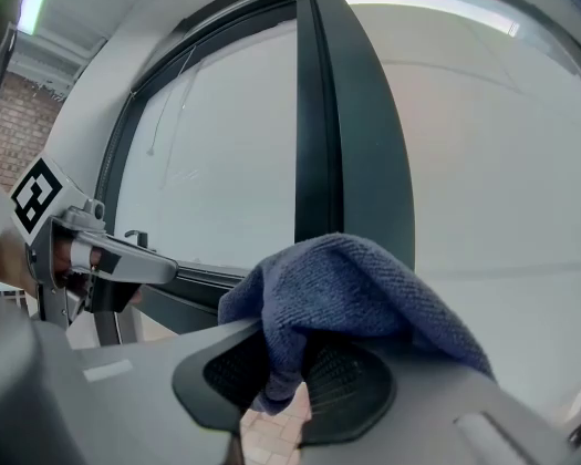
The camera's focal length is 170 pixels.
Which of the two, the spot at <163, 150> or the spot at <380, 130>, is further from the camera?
the spot at <163, 150>
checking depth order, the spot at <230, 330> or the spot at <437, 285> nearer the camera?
the spot at <230, 330>
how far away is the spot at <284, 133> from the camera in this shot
27.7 centimeters
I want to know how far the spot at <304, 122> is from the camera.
17.3 centimeters
